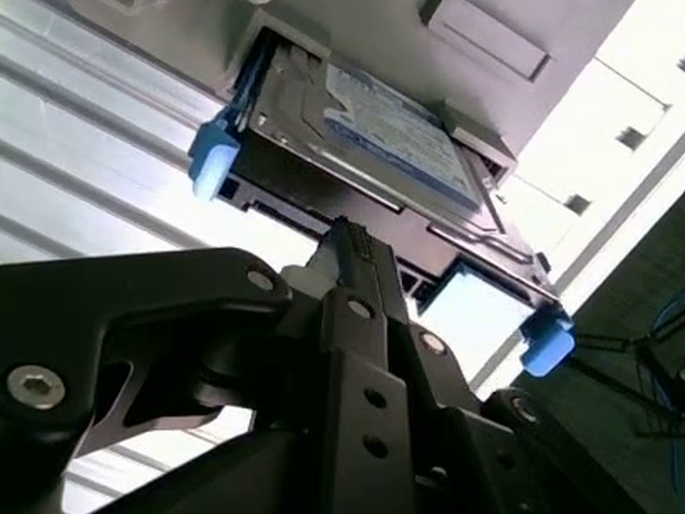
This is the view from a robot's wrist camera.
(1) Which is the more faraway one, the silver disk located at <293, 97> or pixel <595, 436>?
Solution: pixel <595, 436>
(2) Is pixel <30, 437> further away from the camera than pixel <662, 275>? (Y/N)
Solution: N.
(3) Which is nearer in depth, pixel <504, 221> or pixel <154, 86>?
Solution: pixel <504, 221>
